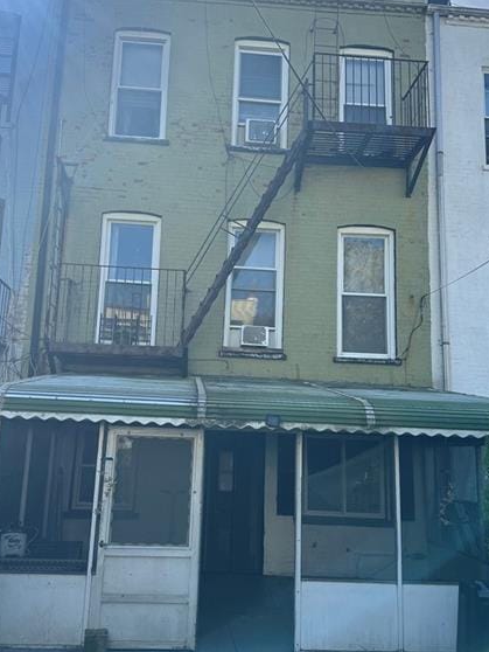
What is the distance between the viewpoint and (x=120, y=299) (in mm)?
9431

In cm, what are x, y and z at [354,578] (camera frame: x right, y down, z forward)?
(125, 287, 702)

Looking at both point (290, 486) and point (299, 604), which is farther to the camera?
point (290, 486)

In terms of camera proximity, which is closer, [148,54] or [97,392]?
[97,392]

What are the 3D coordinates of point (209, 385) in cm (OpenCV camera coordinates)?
(-45, 76, 793)

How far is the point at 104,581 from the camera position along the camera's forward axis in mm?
6704

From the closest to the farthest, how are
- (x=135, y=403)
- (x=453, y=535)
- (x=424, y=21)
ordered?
1. (x=135, y=403)
2. (x=453, y=535)
3. (x=424, y=21)

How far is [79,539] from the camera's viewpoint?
29.9ft

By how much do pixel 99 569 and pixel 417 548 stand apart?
507 centimetres

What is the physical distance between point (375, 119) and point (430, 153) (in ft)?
3.48

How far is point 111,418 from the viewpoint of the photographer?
6.53 metres

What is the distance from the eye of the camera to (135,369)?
9.01 metres

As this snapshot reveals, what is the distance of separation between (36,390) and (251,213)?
15.4 feet

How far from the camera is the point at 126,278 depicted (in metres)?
9.51

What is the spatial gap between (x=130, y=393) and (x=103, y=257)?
3.35 meters

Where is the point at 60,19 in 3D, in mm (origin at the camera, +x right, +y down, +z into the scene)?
(-3003, -4981, 10108)

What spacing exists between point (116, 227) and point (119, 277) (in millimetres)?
837

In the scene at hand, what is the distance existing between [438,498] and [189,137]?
270 inches

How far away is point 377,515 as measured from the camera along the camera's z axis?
9319mm

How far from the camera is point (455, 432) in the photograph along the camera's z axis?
6865mm

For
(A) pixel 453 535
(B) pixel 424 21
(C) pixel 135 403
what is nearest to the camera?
(C) pixel 135 403

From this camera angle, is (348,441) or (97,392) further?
(348,441)

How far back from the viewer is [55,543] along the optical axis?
8368 mm
